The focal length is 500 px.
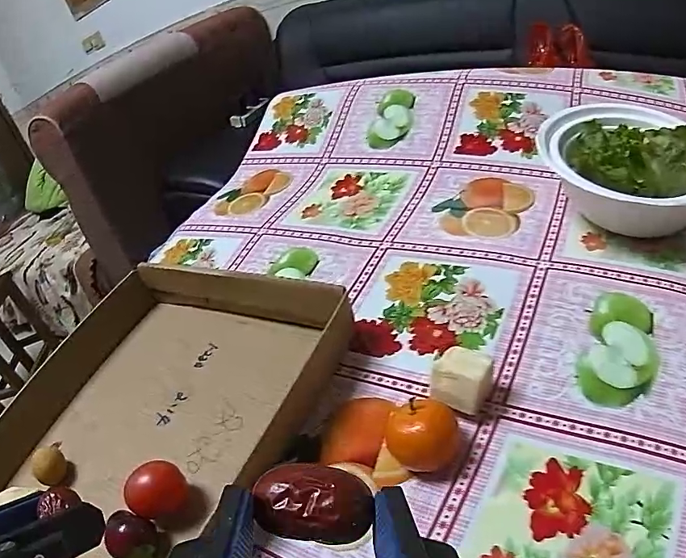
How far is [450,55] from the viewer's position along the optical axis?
1.363 m

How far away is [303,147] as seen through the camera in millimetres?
551

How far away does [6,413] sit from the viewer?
0.975 feet

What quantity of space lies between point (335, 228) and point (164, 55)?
1.312m

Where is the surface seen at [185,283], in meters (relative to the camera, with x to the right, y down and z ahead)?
(-0.123, 0.001, 0.378)

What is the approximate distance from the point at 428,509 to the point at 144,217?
1415mm

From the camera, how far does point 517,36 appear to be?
1.228m

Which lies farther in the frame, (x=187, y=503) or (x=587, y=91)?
(x=587, y=91)

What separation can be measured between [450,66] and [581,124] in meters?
1.141

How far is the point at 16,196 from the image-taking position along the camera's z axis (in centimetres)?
281.6

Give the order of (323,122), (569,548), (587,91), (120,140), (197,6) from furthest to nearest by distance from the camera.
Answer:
(197,6) → (120,140) → (323,122) → (587,91) → (569,548)

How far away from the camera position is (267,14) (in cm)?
179.9

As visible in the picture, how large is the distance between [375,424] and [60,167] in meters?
1.323

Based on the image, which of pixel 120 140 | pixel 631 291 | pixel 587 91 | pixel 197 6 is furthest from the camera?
pixel 197 6

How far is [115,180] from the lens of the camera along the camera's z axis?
1321 millimetres

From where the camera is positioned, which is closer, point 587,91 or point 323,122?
point 587,91

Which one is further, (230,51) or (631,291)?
(230,51)

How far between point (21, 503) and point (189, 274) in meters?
0.227

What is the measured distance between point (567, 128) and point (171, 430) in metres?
0.372

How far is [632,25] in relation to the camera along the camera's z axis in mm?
1054

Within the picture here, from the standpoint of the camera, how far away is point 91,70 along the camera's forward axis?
7.604 ft

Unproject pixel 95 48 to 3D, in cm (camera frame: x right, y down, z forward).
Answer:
(-125.1, -128.8, 220.4)

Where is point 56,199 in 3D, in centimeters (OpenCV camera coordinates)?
(-143.0, -46.5, 221.2)
